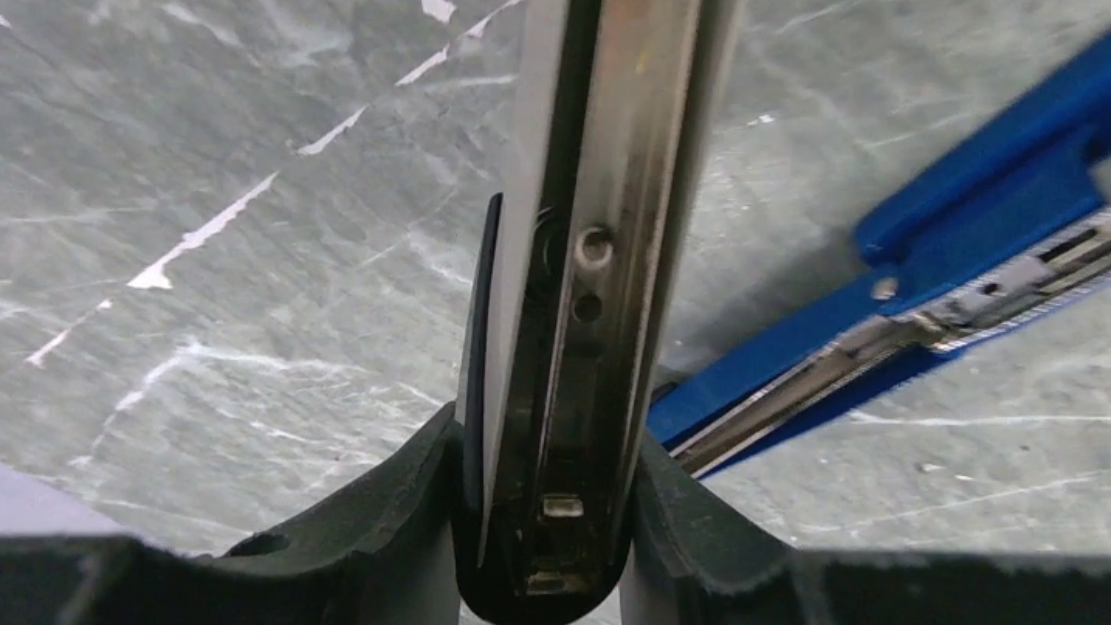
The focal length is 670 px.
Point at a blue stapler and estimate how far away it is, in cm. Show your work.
Position in the image: (995, 239)
Edges: (923, 174), (1032, 319)
Apparent span = sqrt((1032 - 923)**2 + (319 - 174)**2) = 181 px
Physical span ~ 3.8 cm
Depth = focal length * physical span / apparent span = 670 * 3.8 / 181 = 14.1 cm
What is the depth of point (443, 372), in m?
0.24
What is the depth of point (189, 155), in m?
0.19
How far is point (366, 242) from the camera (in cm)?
20.3
